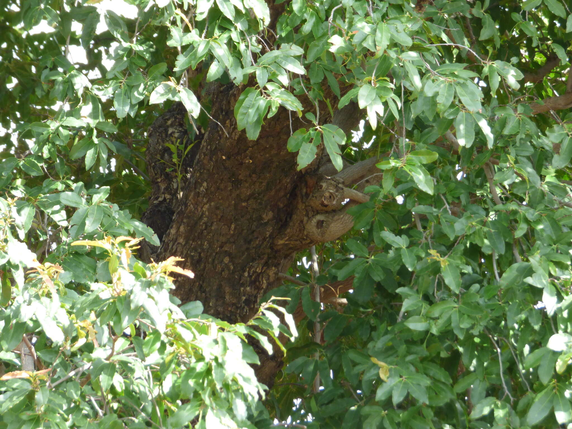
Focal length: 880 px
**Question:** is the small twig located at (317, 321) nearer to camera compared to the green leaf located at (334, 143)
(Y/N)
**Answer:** N

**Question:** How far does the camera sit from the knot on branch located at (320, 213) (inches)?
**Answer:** 82.9 inches

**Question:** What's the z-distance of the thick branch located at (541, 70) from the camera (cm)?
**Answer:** 233.5 centimeters

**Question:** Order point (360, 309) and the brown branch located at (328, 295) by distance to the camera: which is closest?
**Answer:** point (360, 309)

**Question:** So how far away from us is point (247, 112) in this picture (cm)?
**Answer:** 160.5 centimeters

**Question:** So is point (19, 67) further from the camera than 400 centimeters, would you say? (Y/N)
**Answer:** N

